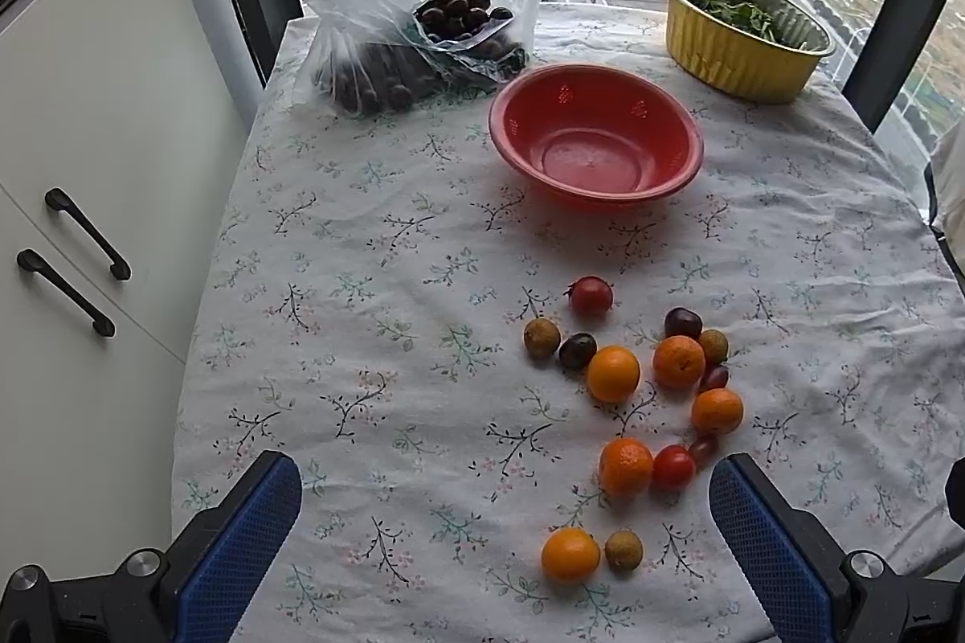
<question>Would you be wrong to say the foil pan at [746, 51] is in neither the centre nor the right of the picture?</question>
<answer>yes</answer>
<question>To slip past the foil pan at [746, 51] without contact, should the gripper travel along the left or right part of the frame?</question>
<answer>left</answer>
